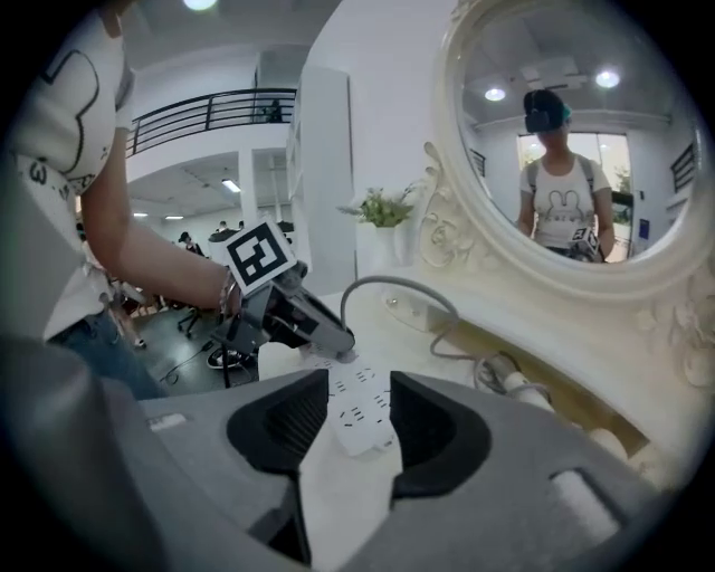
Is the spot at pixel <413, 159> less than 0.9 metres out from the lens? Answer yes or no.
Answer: yes
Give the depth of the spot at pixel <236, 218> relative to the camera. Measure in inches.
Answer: Depth: 156.1 inches.
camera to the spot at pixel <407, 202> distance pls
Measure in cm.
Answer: Its depth is about 43.3 centimetres.
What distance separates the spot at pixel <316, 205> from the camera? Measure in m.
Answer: The depth is 0.764 metres.
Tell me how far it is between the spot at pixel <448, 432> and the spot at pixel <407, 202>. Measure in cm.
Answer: Around 49.3 centimetres.
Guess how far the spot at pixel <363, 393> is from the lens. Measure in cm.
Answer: It's 17.9 centimetres away.
